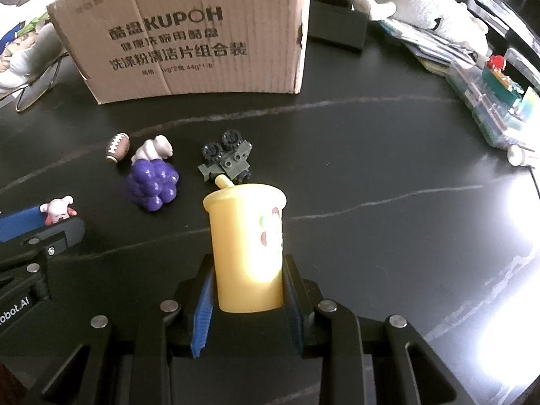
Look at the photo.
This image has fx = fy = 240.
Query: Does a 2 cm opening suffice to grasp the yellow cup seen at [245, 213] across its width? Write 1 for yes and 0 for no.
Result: 0
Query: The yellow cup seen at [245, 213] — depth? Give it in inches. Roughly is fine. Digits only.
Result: 4
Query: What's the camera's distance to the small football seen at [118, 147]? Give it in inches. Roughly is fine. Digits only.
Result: 7
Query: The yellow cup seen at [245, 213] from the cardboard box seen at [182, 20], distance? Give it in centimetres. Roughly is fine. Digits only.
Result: 16
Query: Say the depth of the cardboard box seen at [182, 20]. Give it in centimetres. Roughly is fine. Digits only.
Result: 14
